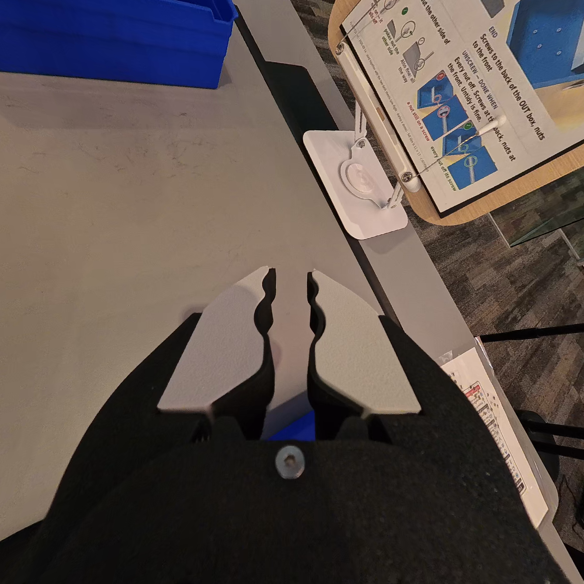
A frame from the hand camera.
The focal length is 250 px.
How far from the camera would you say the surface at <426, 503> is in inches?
1.7 in
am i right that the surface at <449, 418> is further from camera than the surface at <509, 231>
no
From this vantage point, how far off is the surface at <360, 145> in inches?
18.4 in
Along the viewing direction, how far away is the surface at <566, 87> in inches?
8.4 in
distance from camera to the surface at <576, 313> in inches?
90.9 in
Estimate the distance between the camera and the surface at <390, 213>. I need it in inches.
18.6 in
